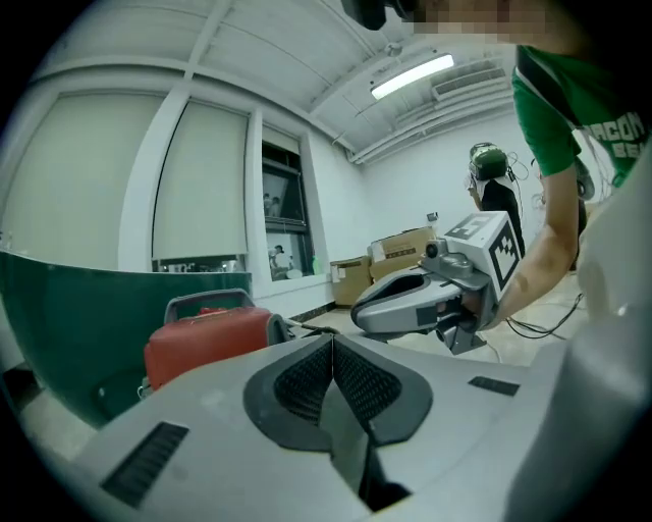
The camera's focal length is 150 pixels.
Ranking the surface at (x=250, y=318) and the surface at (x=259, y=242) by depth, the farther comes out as the surface at (x=259, y=242).
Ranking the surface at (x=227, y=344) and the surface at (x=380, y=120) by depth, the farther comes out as the surface at (x=380, y=120).
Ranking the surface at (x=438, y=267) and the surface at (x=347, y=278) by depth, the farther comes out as the surface at (x=347, y=278).
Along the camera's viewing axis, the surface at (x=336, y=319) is 1.4 m out.
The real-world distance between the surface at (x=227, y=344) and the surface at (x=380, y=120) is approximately 3.3 m.
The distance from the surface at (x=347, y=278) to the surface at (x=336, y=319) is 0.4 m.
